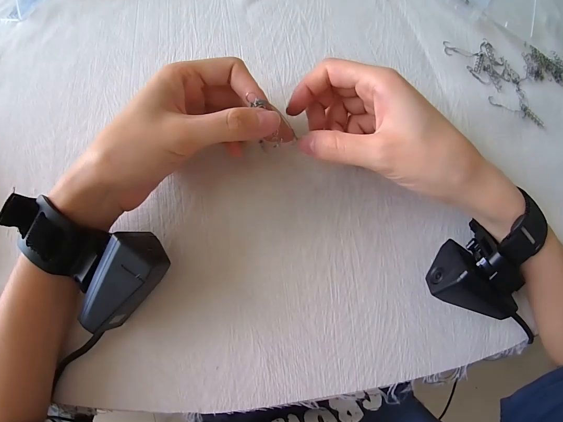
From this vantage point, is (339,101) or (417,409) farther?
(417,409)

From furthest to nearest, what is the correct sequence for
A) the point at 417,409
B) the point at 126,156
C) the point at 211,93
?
1. the point at 417,409
2. the point at 211,93
3. the point at 126,156

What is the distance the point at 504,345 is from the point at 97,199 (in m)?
0.30

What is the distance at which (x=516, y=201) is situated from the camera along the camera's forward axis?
149 millimetres

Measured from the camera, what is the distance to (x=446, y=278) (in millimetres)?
166

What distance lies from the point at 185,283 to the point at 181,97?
0.12 metres

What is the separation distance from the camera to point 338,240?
207 millimetres

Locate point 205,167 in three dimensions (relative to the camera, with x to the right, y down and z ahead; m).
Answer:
(-0.052, -0.030, 0.214)

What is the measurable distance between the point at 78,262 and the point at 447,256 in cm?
21.8

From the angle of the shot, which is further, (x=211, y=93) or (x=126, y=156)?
(x=211, y=93)

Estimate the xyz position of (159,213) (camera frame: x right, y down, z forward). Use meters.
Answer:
(-0.082, 0.001, 0.208)

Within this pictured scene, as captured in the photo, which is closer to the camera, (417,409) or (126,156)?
(126,156)

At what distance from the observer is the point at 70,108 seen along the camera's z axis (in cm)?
22.7

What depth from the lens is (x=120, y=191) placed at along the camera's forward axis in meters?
0.16

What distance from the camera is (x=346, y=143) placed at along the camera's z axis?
17.0cm

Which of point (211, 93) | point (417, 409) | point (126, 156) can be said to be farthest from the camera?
point (417, 409)

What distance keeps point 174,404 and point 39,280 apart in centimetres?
12.0

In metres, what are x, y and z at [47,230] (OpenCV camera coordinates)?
(-0.127, 0.009, 0.140)

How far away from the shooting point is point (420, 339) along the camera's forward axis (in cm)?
19.3

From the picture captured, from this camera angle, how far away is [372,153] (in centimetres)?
16.3

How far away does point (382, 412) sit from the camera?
29.7cm

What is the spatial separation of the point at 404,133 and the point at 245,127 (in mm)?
83

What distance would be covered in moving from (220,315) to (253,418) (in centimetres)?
23.3
